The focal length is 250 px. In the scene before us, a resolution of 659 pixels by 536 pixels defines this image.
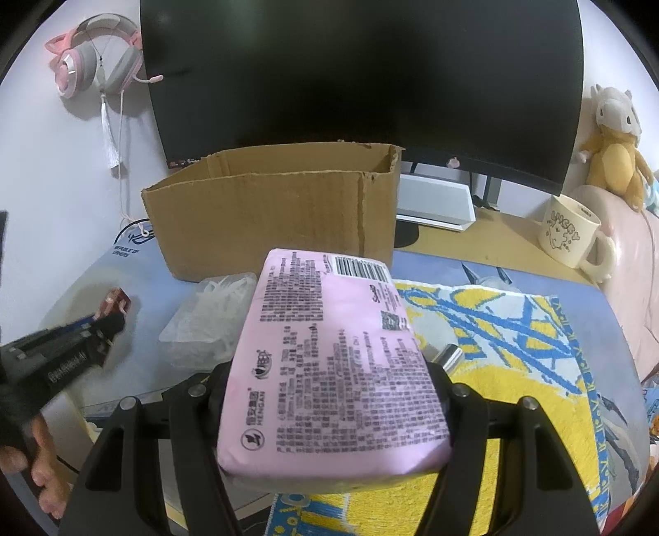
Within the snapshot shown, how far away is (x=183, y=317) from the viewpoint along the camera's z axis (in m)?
0.161

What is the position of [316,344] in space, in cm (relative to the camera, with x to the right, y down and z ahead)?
(-0.4, 2.2, 7.9)

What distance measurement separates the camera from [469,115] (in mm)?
207

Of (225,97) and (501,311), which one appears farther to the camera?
(225,97)

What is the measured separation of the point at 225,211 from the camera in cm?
17.2

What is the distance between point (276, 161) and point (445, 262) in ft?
0.763

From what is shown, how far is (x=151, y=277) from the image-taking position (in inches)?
10.05

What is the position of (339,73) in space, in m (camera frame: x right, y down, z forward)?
(0.012, -0.219, 0.214)

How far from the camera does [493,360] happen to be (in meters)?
0.156

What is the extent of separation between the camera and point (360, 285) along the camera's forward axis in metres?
0.110

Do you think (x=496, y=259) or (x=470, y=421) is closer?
(x=470, y=421)

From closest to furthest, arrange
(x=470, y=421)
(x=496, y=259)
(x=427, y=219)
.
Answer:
1. (x=470, y=421)
2. (x=496, y=259)
3. (x=427, y=219)

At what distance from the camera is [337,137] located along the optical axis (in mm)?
271

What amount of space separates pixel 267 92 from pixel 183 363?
29.9cm

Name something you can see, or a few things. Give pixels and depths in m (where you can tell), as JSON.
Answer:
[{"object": "dark monitor", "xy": [363, 78], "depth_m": 0.213}, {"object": "clear bag", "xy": [202, 317]}, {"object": "pink pack", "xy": [333, 354], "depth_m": 0.077}, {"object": "open cardboard box", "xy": [271, 215], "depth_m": 0.168}]

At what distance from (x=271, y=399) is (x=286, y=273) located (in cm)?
6.0

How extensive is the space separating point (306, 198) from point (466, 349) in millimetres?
159

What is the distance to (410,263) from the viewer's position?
25.7cm
